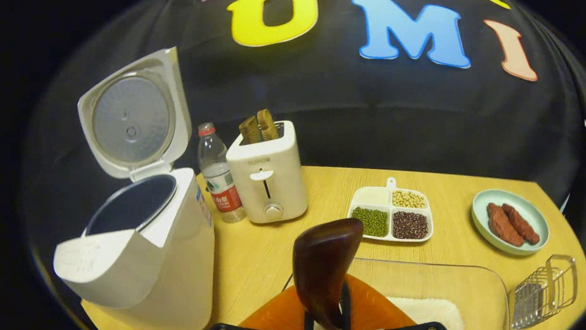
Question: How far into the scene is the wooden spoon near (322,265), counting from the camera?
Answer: About 0.067 meters.

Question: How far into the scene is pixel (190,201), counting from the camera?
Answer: About 0.266 meters.

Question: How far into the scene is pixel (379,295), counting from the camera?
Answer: About 0.086 meters.

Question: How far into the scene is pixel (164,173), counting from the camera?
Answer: About 0.343 meters.

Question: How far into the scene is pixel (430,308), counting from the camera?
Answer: About 0.141 meters.

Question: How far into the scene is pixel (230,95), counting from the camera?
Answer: About 0.649 meters.

